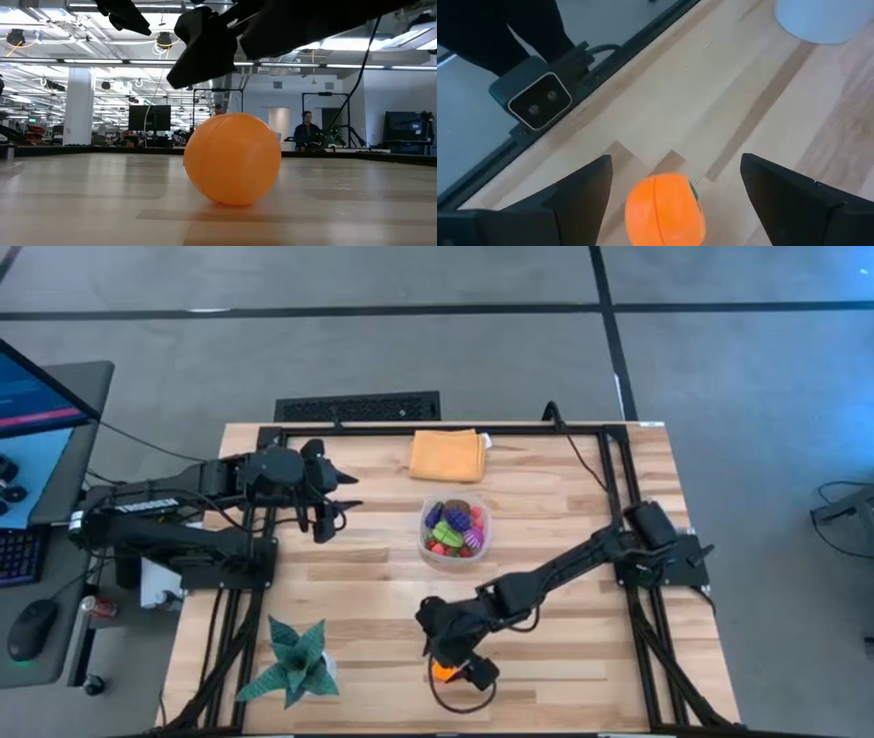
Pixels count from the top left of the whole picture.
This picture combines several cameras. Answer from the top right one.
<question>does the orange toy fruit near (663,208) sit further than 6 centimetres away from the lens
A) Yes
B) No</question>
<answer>A)</answer>
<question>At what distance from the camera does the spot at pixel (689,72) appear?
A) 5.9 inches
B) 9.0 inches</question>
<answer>B)</answer>
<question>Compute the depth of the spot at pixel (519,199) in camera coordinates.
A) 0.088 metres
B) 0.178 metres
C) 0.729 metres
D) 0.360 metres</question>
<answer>B)</answer>
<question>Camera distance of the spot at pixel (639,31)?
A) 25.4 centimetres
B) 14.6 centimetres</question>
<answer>A)</answer>
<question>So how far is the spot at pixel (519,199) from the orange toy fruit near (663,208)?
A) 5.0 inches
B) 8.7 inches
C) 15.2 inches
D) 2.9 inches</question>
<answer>A)</answer>
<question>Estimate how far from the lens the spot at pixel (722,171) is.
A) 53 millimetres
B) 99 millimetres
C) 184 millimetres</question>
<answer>C)</answer>
